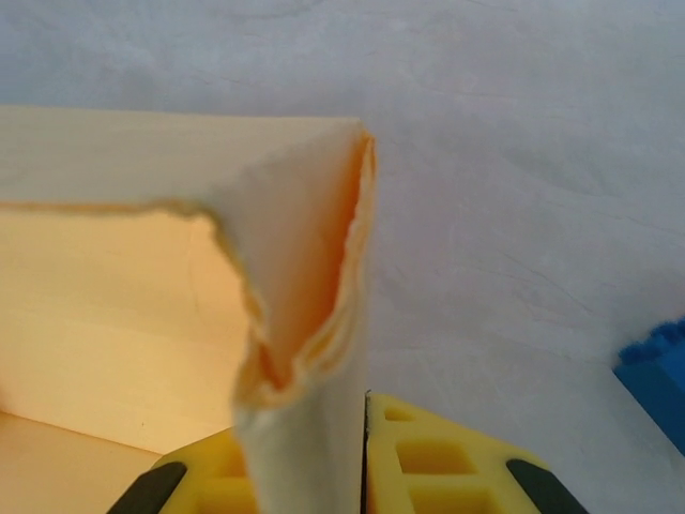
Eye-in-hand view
Comparing how far point (189,114) and point (95,454) are from the camera, the nearer is point (95,454).
The Euclidean distance from point (285,73) to point (120,457) measures 21.3 cm.
The distance from point (301,42) to point (512,320) is 20.0 cm.
Seen from the camera, of point (120,457) and point (285,73) the further one is point (285,73).
Between point (189,114) and point (95,454), the distance is 18.9 cm.
Comparing point (467,246) and point (301,42), the more distant object is point (301,42).
